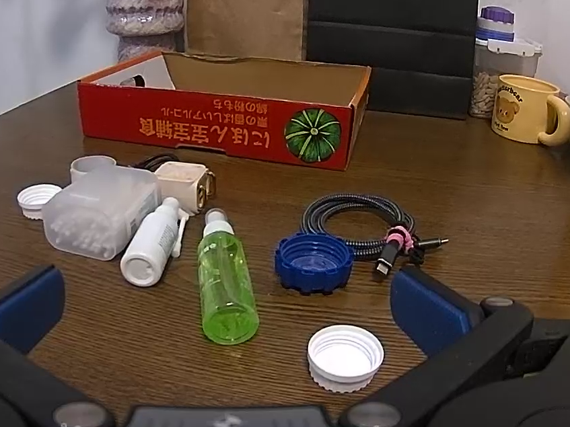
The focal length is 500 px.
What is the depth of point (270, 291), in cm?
33.3
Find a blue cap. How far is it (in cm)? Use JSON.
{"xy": [308, 261], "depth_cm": 34.3}
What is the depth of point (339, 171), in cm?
52.5
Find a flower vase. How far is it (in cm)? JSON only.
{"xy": [144, 7], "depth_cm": 78.9}
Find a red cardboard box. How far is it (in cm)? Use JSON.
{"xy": [245, 107], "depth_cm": 53.2}
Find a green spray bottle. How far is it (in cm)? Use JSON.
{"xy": [229, 317], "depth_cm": 27.3}
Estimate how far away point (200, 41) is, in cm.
85.8
